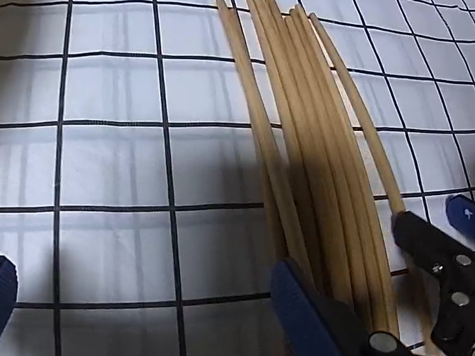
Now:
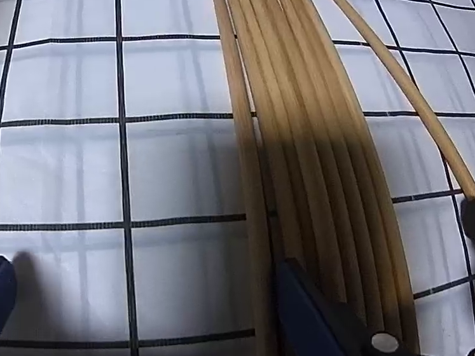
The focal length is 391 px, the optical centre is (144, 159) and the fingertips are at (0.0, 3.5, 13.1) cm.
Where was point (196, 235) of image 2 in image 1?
[226, 218]
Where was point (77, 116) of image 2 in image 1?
[128, 119]
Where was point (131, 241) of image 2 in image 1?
[175, 222]
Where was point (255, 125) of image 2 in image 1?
[274, 134]
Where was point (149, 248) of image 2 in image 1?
[189, 227]
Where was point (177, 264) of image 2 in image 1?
[212, 240]
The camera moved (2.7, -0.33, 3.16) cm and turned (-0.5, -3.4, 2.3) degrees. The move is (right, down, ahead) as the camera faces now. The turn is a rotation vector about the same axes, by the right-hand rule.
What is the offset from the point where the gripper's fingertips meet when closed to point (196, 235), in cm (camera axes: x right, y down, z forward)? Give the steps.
In image 1: (226, 218)
Lens distortion: small
Corrected for the turn = (226, 218) rotated by (0.5, 3.4, -2.3) degrees = (253, 211)
Shift in x = 253 - 196 = 57 px
Pixels from centre = 253 - 144 = 109 px
Depth = (focal length * move right - pixels from centre * move ahead) / shift = (391 * 2.7 - 109 * 3.16) / 57 = (1055.7 - 344.44) / 57 = 711.26 / 57 = 12.5 cm
Right of the camera = (x - centre x) * depth / focal length = (196 - 144) * 12.5 / 391 = 1.7 cm
Down from the camera = (y - centre y) * depth / focal length = (235 - 159) * 12.5 / 391 = 2.4 cm
From the fingertips = (right, down, depth) - fingertips = (1.7, 2.4, 12.5) - (0.0, 3.5, 13.1) = (1.7, -1.1, -0.6) cm
Between the fingers? maybe
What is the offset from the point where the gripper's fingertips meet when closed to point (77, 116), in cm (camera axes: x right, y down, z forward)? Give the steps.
In image 1: (128, 119)
Lens distortion: small
Corrected for the turn = (128, 119) rotated by (0.5, 3.4, -2.3) degrees = (150, 116)
Shift in x = 150 - 77 = 73 px
Pixels from centre = 150 - 144 = 6 px
Depth = (focal length * move right - pixels from centre * move ahead) / shift = (391 * 2.7 - 6 * 3.16) / 73 = (1055.7 - 18.96) / 73 = 1036.74 / 73 = 14.2 cm
Right of the camera = (x - centre x) * depth / focal length = (77 - 144) * 14.2 / 391 = -2.4 cm
Down from the camera = (y - centre y) * depth / focal length = (116 - 159) * 14.2 / 391 = -1.6 cm
From the fingertips = (right, down, depth) - fingertips = (-2.4, -1.6, 14.2) - (0.0, 3.5, 13.1) = (-2.4, -5.1, 1.1) cm
Between the fingers? no
